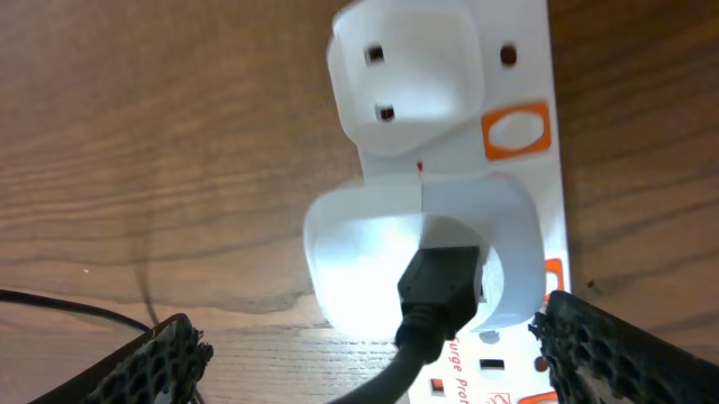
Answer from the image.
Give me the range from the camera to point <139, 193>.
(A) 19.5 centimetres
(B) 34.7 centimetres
(A) 19.5 centimetres
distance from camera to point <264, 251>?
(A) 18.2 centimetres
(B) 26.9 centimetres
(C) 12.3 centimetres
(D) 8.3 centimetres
(A) 18.2 centimetres
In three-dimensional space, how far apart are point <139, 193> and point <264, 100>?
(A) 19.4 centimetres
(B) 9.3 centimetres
(B) 9.3 centimetres
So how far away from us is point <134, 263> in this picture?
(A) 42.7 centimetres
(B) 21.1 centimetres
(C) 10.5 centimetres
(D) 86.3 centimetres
(B) 21.1 centimetres
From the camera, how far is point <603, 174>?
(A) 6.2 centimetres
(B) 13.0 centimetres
(B) 13.0 centimetres
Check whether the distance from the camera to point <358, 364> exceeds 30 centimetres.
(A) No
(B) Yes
(A) No
